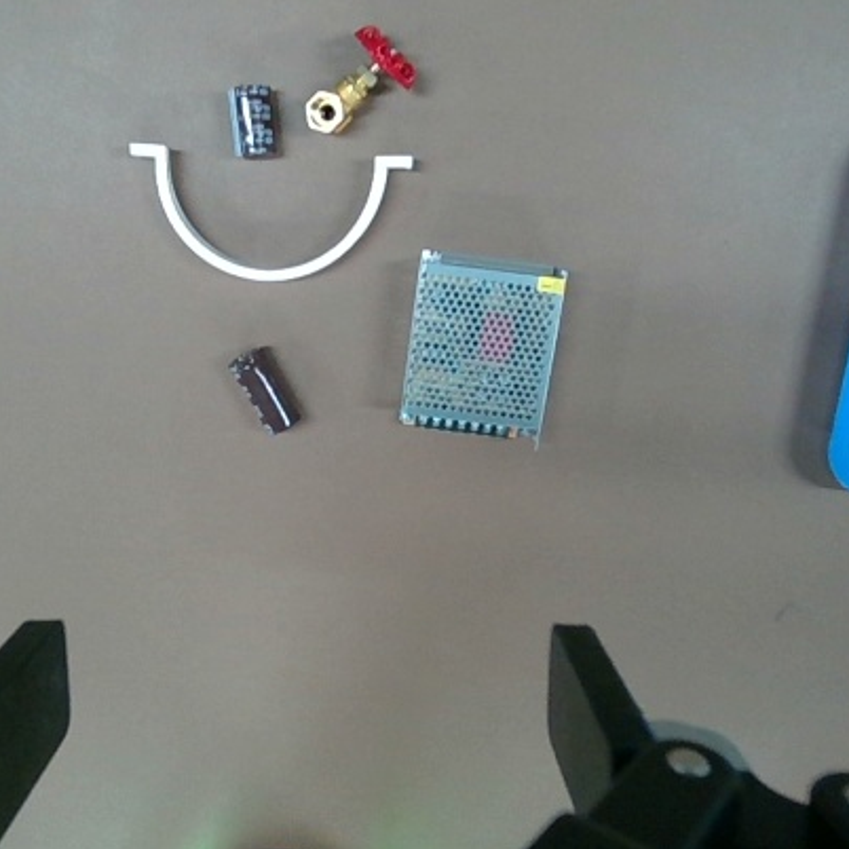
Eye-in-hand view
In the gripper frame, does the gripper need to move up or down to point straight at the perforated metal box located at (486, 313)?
Up
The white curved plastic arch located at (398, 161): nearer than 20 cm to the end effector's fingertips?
No
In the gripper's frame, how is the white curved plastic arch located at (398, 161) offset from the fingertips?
Right by 3.6 cm, up by 16.3 cm, forward by 41.5 cm
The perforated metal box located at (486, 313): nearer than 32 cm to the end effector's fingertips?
No
